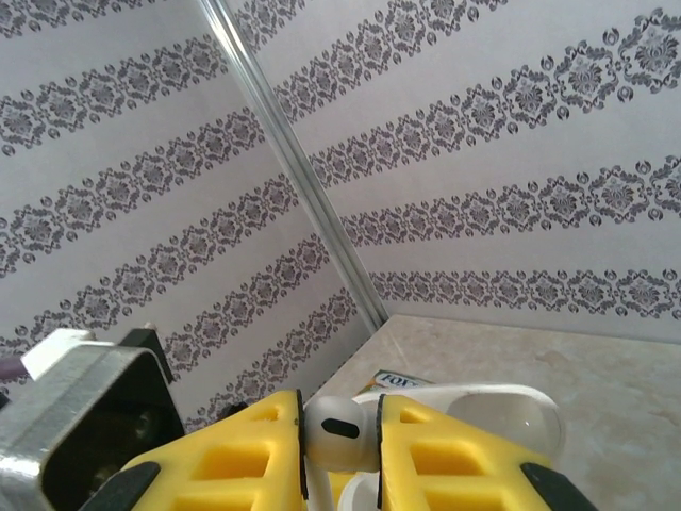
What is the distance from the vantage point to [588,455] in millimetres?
434

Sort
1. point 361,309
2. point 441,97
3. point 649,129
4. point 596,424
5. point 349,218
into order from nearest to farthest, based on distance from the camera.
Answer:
point 649,129 < point 596,424 < point 441,97 < point 349,218 < point 361,309

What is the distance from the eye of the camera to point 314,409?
3.35 inches

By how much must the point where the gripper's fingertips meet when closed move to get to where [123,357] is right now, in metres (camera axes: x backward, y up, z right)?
(-0.016, 0.010, -0.057)

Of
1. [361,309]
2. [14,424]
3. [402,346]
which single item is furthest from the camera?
[361,309]

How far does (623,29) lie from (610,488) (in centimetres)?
43.1

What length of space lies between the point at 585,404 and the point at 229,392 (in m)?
0.55

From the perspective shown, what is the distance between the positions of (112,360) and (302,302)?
2.386 ft

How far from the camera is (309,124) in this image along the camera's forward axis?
754 millimetres

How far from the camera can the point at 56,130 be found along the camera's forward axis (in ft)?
1.95

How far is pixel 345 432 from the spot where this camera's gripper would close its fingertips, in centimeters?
1.0

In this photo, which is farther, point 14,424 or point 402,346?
point 402,346

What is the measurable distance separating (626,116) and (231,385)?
686 mm

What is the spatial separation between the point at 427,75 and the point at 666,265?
0.36m

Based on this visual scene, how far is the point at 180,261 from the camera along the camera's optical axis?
0.69 metres

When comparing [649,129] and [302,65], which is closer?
[649,129]

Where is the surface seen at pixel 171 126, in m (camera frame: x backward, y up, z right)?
(-0.688, 0.221, -0.279)

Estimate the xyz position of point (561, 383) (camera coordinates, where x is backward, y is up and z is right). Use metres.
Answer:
(-0.531, -0.158, 0.282)

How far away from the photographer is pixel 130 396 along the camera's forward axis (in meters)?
0.11

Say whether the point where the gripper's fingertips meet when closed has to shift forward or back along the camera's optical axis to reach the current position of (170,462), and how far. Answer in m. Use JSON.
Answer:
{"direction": "back", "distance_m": 0.030}

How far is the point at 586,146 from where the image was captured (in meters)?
0.46

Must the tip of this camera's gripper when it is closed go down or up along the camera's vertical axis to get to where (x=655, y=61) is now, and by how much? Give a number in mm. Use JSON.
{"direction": "up", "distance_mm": 216}

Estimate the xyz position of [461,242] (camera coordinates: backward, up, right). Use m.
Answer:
(-0.658, 0.028, 0.189)

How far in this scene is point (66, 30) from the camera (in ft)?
1.98

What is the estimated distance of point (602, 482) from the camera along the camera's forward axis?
40.4 cm

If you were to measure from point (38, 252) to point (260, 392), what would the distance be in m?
0.42

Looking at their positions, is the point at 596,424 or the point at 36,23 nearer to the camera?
the point at 596,424
